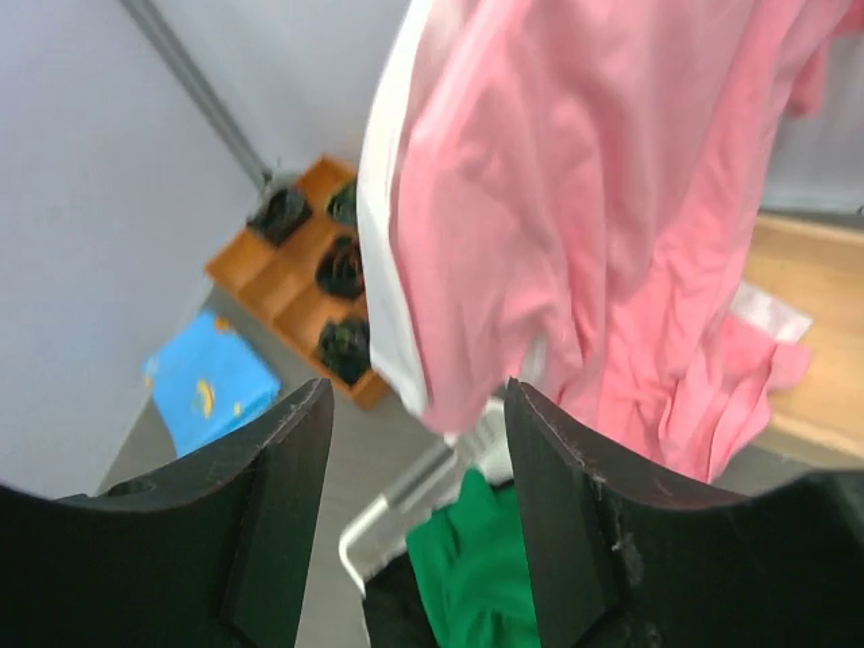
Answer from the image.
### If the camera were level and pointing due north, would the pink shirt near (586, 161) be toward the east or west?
east

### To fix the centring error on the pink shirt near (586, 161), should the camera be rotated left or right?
right

